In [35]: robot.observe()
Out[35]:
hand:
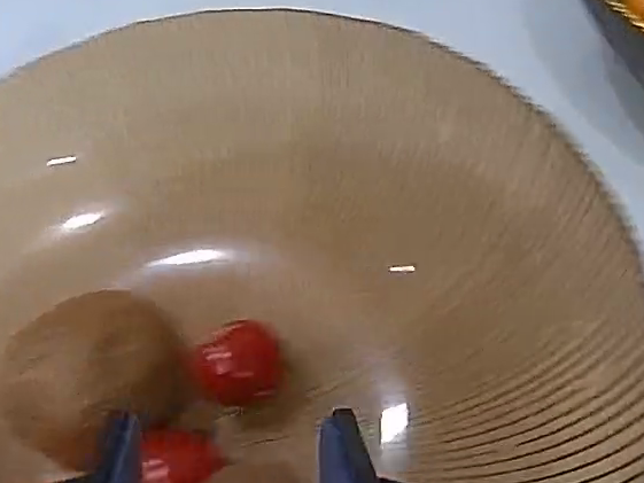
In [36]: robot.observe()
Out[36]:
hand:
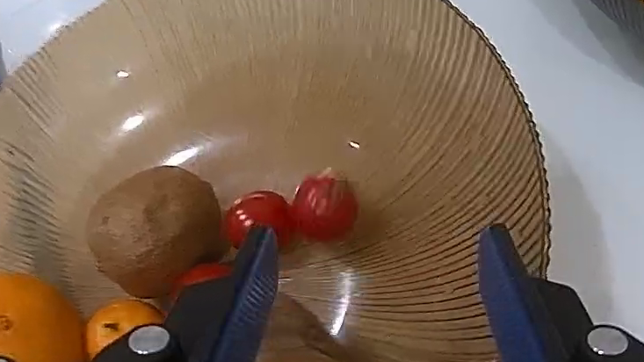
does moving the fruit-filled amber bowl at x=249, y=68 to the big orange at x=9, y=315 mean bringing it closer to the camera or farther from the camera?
Closer
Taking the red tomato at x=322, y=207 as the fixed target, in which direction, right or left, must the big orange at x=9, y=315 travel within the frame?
Right
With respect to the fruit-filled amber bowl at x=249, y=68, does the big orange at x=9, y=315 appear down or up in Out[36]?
Down
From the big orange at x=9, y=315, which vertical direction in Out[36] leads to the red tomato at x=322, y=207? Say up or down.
Up
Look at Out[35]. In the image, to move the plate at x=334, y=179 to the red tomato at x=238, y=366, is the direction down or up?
Down
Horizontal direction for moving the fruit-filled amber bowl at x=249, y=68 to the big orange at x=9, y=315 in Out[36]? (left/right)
Left
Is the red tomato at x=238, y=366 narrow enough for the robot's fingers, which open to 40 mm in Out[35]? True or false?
True
